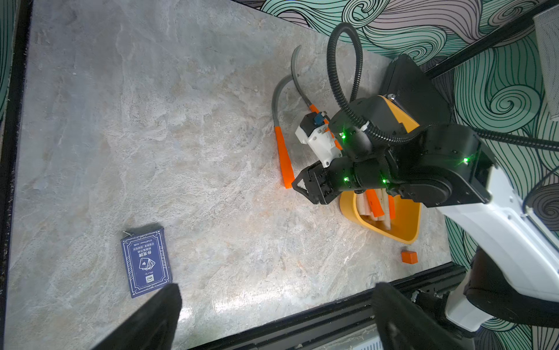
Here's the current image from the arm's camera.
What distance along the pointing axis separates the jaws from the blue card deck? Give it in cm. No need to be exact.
18 cm.
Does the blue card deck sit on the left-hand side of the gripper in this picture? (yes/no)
Yes.
